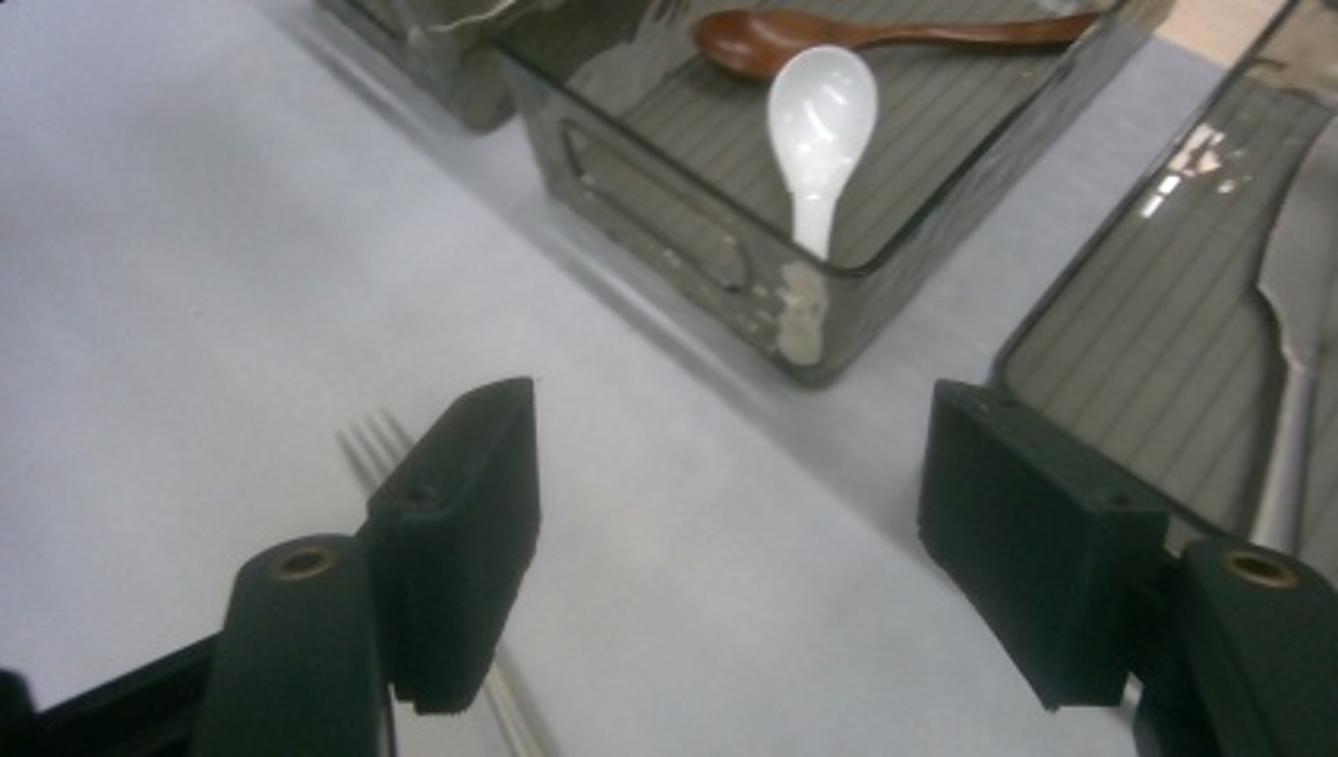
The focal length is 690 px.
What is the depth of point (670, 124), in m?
0.301
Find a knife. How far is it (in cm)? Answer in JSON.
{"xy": [1298, 266], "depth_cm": 24.9}
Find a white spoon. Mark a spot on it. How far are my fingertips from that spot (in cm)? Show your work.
Where the fingertips would meet: at (723, 419), depth ≈ 11.2 cm
White spoon: at (825, 89), depth ≈ 27.6 cm
Forward = object depth − fingertip depth = 27.6 − 11.2 = 16.4 cm
Right of the fingertips ≈ 5.4 cm
Down from the fingertips ≈ -12.3 cm
Distance = √(forward² + right² + down²) = √(16.4² + 5.4² + (-12.3)²) = 21.2 cm
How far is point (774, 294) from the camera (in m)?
0.207
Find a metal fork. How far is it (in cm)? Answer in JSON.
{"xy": [373, 443], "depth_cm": 25.0}
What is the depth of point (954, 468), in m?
0.090
